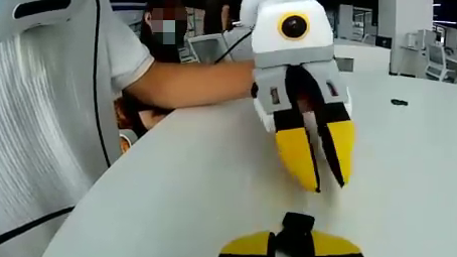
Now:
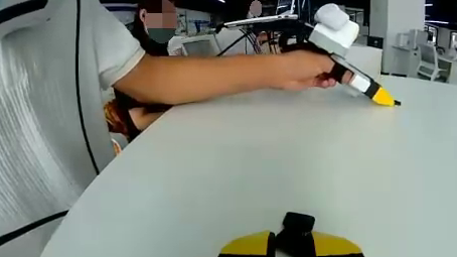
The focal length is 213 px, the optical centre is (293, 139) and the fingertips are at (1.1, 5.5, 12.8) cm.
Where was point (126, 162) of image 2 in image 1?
[131, 163]
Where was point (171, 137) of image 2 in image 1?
[178, 138]
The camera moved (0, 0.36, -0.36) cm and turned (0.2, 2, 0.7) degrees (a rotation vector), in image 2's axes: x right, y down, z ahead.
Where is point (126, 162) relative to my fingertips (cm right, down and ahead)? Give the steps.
In image 1: (131, 163)
Lens distortion: too large to triangulate
Depth by eye ≈ 20.3 cm
Right of the camera ≈ -20.9 cm
Down from the camera ≈ 2.9 cm
From the fingertips = (right, down, depth) − fingertips = (-20.9, 2.9, 20.3) − (1.1, 5.5, 12.8) = (-22.0, -2.6, 7.5) cm
Between the fingers? no
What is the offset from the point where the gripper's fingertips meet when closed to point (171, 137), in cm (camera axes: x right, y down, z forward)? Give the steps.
In image 1: (178, 138)
Lens distortion: too large to triangulate
Depth by eye ≈ 25.9 cm
Right of the camera ≈ -16.9 cm
Down from the camera ≈ -0.3 cm
From the fingertips = (right, down, depth) − fingertips = (-16.9, -0.3, 25.9) − (1.1, 5.5, 12.8) = (-18.0, -5.8, 13.1) cm
Between the fingers? no
